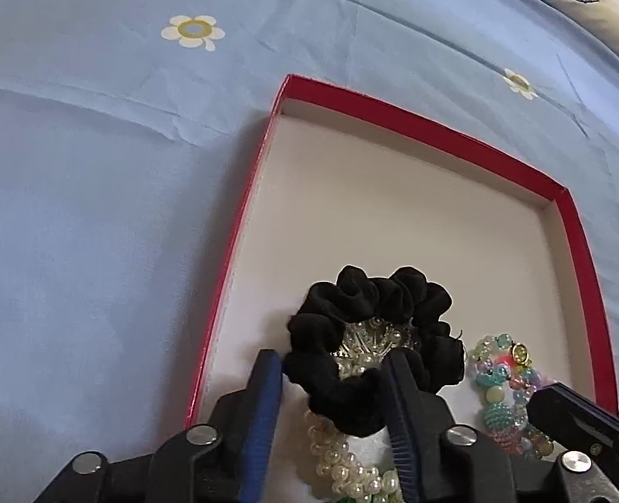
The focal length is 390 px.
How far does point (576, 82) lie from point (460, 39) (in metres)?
0.225

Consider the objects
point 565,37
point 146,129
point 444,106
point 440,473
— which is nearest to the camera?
point 440,473

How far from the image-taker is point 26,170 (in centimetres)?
15.8

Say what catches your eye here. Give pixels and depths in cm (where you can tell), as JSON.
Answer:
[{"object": "coloured bead bracelet", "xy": [501, 404]}, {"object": "pearl bracelet", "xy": [343, 467]}, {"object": "black scrunchie", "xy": [381, 290], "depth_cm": 15.6}]

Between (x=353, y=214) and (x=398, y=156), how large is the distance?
5.9 cm

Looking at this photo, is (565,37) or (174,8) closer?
(174,8)

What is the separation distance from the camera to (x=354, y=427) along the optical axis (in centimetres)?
12.4

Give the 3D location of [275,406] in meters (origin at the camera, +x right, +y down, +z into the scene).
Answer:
(-0.010, 0.041, 0.099)

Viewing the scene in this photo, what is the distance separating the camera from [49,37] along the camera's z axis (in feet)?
0.677

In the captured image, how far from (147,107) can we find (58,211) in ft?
0.260

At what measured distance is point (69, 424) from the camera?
0.376 feet

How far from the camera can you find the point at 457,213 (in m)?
0.222

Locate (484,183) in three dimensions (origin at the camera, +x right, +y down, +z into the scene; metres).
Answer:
(0.117, -0.047, 0.243)

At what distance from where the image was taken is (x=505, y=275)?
8.28 inches

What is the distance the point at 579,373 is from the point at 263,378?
0.643 feet

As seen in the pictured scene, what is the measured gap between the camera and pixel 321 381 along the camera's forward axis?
12.3 centimetres

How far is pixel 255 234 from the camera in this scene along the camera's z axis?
177 mm

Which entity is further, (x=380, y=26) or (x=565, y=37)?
(x=565, y=37)
